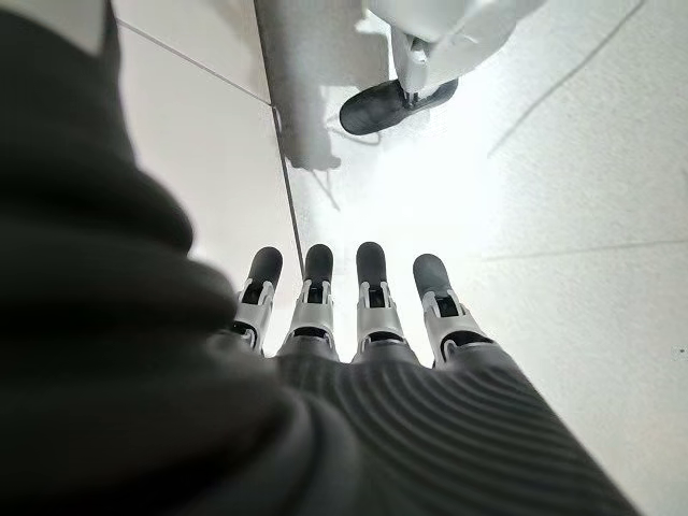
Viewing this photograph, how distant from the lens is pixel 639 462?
1.711 feet

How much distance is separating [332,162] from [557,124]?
33.3cm

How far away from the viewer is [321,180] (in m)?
0.56

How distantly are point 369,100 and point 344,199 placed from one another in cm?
16.1

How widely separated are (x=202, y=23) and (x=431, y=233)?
43.1 centimetres

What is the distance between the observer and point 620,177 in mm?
449

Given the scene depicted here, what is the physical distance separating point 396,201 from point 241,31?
331mm

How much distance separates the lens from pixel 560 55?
0.44m

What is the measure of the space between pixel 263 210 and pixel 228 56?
7.41 inches

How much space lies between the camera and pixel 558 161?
467 millimetres

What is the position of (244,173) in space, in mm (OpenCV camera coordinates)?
(-91, -111, 408)

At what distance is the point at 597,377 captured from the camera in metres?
0.52

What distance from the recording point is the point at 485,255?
0.53m

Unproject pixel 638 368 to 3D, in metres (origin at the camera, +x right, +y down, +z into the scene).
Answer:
(0.510, 0.171, 0.496)

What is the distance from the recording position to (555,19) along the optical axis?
430 mm

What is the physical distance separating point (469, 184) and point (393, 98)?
0.18m

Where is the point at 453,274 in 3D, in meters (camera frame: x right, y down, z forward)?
(0.237, 0.025, 0.554)

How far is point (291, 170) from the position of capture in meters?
0.57
